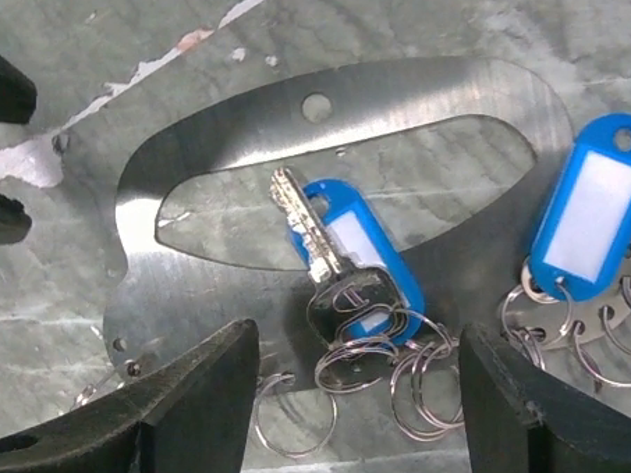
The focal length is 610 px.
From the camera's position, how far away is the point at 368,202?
0.525ft

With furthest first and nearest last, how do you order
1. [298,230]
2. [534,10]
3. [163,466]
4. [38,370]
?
1. [38,370]
2. [298,230]
3. [534,10]
4. [163,466]

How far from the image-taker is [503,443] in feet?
0.301

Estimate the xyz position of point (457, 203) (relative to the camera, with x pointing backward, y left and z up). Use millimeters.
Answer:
(-156, -37, 9)

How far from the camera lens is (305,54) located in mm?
156

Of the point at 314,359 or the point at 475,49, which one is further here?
the point at 314,359

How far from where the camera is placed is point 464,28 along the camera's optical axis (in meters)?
0.148

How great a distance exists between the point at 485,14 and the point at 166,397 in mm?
114

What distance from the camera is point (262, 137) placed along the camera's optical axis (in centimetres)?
16.2

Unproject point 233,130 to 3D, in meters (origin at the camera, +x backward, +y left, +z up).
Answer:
(-0.163, 0.021, 0.028)

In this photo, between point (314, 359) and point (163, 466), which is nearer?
point (163, 466)

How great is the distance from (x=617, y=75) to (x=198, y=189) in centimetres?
11.2

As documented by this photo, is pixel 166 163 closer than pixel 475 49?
No

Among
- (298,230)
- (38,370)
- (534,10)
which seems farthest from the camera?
(38,370)

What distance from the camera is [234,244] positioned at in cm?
16.9

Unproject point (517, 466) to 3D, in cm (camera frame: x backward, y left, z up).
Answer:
(-8.3, -2.9, -3.3)

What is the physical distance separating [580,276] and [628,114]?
4.2 centimetres

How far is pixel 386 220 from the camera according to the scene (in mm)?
160

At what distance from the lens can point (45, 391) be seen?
0.189m

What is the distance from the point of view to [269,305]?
17.0cm

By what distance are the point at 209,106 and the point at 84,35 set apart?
0.122ft

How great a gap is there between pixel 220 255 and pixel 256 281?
0.040ft

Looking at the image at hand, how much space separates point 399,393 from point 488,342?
5.5 centimetres
